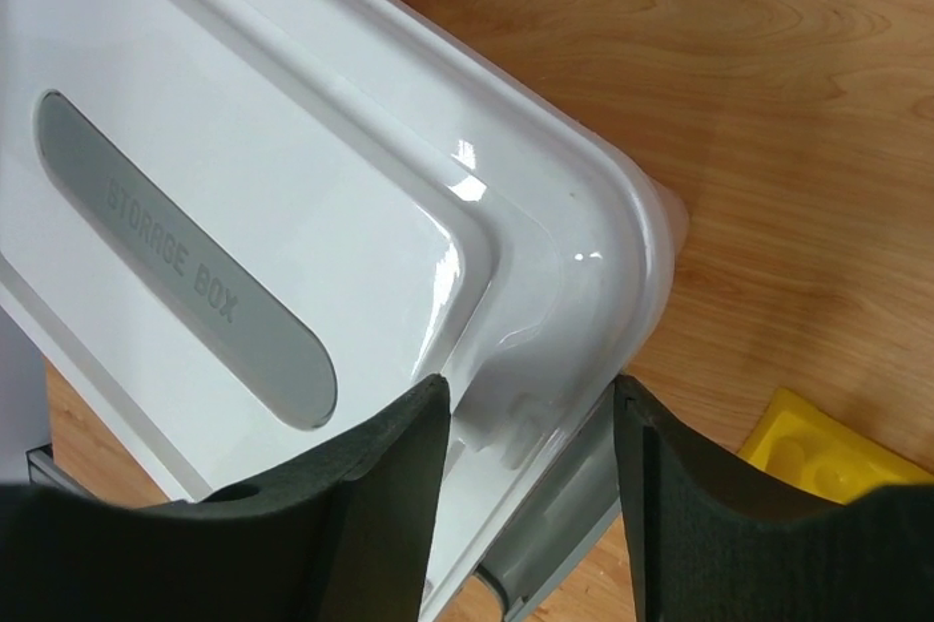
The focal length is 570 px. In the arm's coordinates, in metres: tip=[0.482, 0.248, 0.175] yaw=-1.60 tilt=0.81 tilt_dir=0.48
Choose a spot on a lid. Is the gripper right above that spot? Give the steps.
Lid: pixel (313, 222)
Spot straight below the gripper: (530, 388)
Gap right in the picture ≈ -0.057 m
Gap up in the picture ≈ 0.041 m
Picture right, in the arm's axes = (cos(yaw), sin(yaw)) = (cos(-1.60), sin(-1.60)) = (-0.029, -1.000)
Picture up, in the arm's axes = (-sin(yaw), cos(yaw)) = (1.000, -0.029)
Move = gap right × picture right + gap up × picture up = -0.057 × (-0.029, -1.000) + 0.041 × (1.000, -0.029) = (0.043, 0.056) m
Goal = tip + move = (0.482, 0.248) + (0.043, 0.056) = (0.525, 0.304) m
Distance to move = √(0.043² + 0.056²) = 0.071 m
Lined up (within 0.02 m)? 0.071 ≥ 0.02, so no
